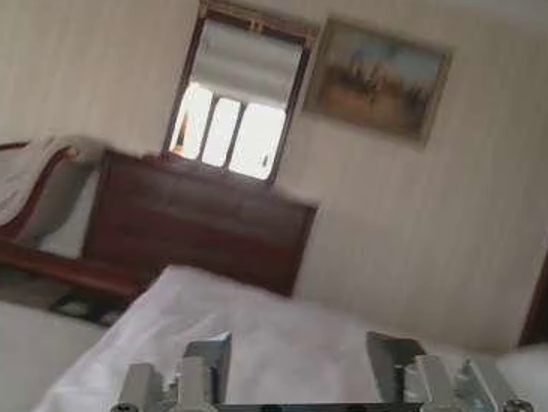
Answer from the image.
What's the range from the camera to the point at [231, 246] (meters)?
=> ~3.149 m.
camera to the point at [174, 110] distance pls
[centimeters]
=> ~350.4 cm.
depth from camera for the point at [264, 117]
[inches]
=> ~140.0 in.
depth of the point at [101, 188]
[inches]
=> ~121.4 in.
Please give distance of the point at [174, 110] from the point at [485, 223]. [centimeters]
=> ~204.9 cm.
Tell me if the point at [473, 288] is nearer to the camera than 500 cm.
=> Yes.
